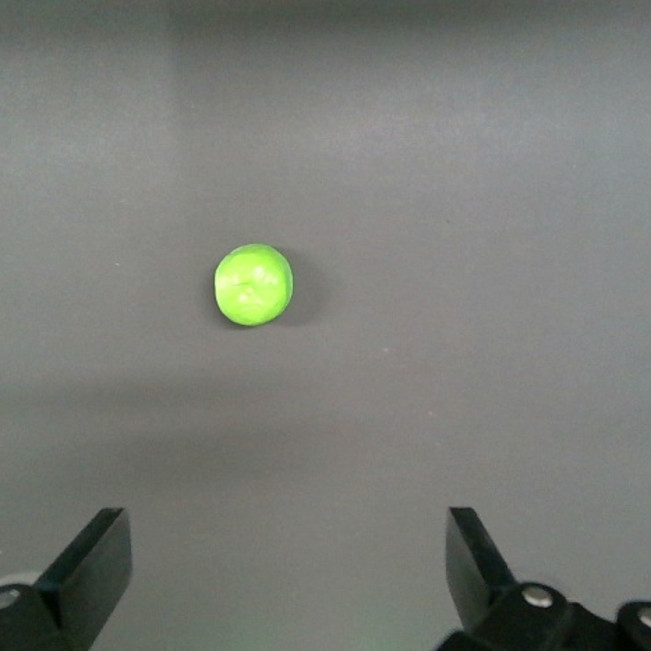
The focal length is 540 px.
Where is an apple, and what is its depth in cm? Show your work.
Pixel: (254, 283)
Endpoints: (253, 244), (253, 325)
Span in pixels = 325 − 244 = 81 px
Physical span ≈ 7.5 cm
Depth = focal length × physical span / span in pixels = 540 × 7.5 / 81 = 50.0 cm
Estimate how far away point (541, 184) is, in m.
0.536
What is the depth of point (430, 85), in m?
0.516
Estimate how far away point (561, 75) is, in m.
0.514
